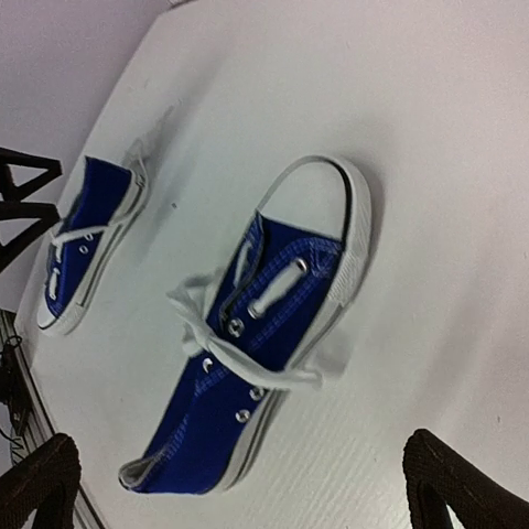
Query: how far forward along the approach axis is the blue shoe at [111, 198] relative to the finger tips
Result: 34.0 cm.
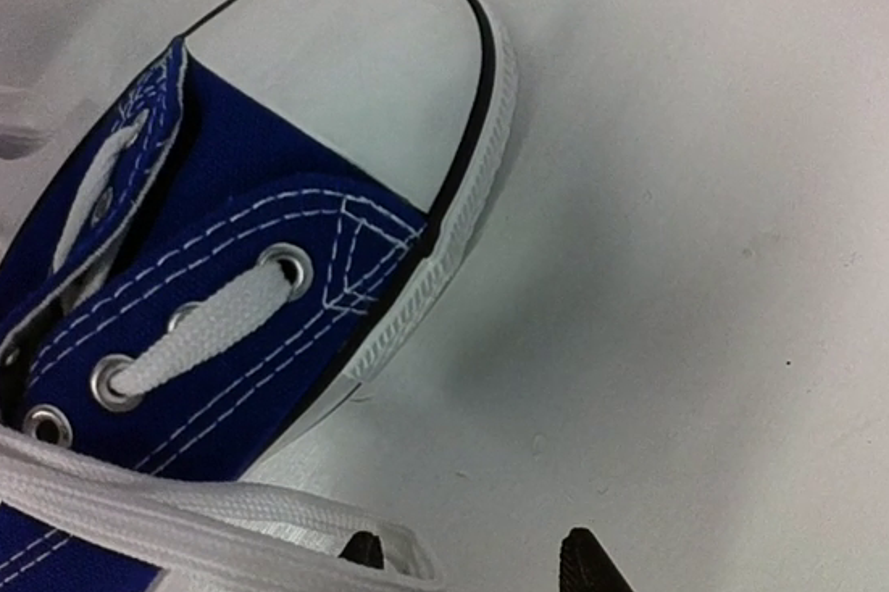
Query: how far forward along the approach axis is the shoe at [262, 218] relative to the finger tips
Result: 1.7 cm.
